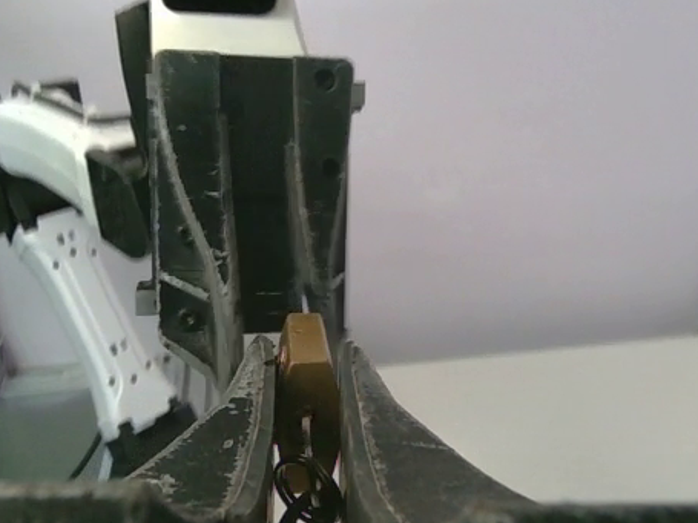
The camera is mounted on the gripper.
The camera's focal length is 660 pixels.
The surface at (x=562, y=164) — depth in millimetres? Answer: 857 mm
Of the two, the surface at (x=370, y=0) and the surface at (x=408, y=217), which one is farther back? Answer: the surface at (x=408, y=217)
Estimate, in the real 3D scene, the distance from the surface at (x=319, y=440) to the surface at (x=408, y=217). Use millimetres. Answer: 746 mm
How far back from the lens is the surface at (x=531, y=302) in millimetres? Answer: 942 mm
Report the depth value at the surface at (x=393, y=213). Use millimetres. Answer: 854 mm
